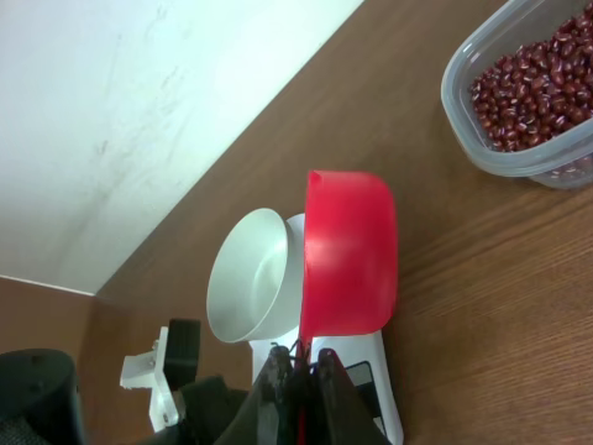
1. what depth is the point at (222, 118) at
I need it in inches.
26.7 in
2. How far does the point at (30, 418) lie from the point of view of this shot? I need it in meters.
0.174 m
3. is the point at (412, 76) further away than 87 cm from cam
nope
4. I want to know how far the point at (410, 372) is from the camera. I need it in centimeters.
29.1 cm
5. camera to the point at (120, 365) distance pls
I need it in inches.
29.8 in
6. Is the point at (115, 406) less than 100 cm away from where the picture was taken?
yep
